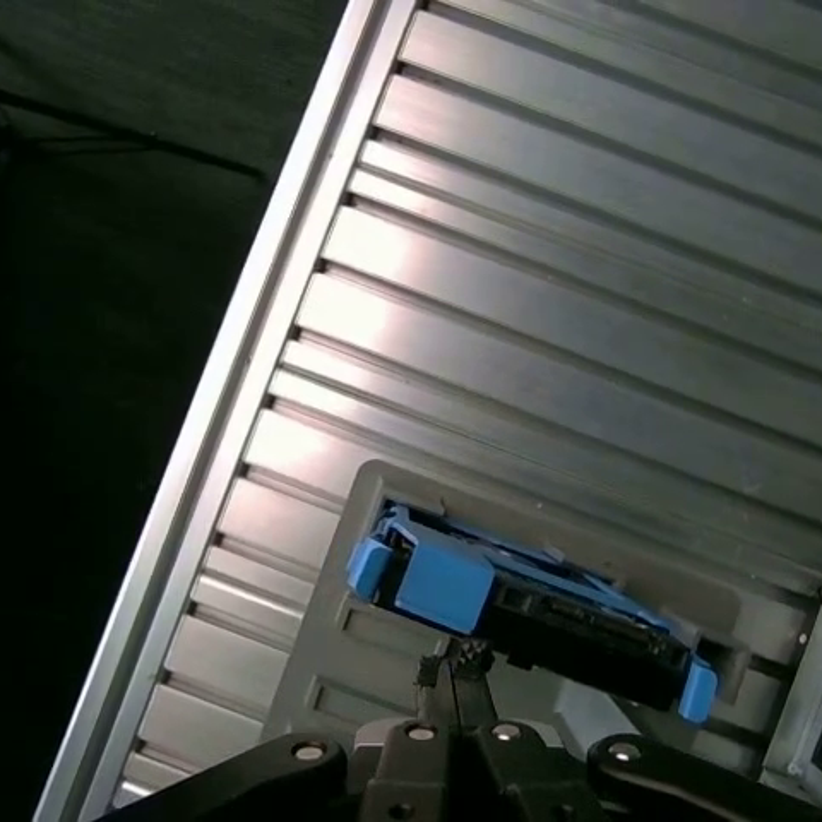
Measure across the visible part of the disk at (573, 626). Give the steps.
Real span: about 11.5 cm
Edges: (359, 543), (716, 682)
Span in the image = sqrt((716 - 359)^2 + (682 - 543)^2) = 383 px
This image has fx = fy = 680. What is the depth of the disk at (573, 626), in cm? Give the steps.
Distance = focal length * real span / span in the image = 680 * 11.5 / 383 = 20.4 cm
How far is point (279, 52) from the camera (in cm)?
117.7
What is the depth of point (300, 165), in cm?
36.7
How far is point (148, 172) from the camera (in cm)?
116.6
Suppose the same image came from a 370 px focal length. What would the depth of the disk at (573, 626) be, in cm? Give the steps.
Distance = focal length * real span / span in the image = 370 * 11.5 / 383 = 11.1 cm
